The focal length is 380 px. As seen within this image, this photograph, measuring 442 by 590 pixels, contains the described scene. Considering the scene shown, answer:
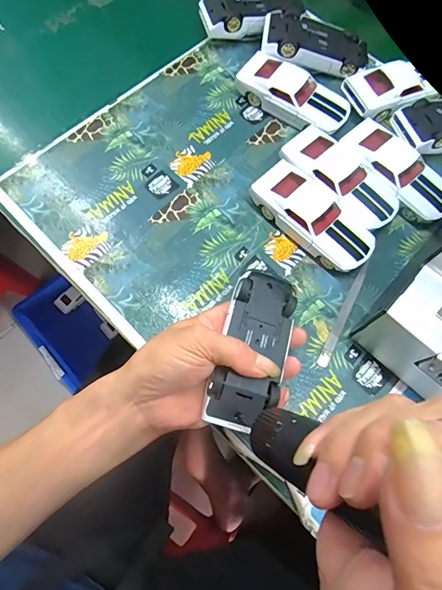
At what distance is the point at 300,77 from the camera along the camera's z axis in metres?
0.412

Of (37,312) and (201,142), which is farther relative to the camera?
(37,312)

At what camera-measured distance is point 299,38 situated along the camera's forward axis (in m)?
0.428

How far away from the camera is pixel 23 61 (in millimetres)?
455

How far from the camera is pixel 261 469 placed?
309 mm

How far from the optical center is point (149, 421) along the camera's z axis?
268 millimetres

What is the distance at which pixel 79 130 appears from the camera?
42.0cm

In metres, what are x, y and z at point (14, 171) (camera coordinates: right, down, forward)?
(-0.219, -0.131, 0.402)

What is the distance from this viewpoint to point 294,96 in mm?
410

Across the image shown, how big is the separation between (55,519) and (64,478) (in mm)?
207

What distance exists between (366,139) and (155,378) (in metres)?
0.324

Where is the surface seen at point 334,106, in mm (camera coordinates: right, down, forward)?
(127, -210, 422)

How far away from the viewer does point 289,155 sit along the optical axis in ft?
1.264

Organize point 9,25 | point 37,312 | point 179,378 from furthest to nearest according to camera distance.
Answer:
point 37,312
point 9,25
point 179,378

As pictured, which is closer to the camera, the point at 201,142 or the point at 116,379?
the point at 116,379

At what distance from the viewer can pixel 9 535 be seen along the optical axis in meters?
0.274

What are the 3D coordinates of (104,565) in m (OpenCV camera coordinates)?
(-0.121, 0.282, 0.395)

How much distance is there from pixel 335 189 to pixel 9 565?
1.619 ft

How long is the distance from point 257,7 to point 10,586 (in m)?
0.671

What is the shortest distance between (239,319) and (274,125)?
25.4cm

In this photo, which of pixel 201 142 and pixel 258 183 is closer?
pixel 258 183

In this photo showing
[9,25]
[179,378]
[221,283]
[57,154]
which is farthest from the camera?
[9,25]

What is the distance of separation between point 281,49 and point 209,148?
14.1 centimetres
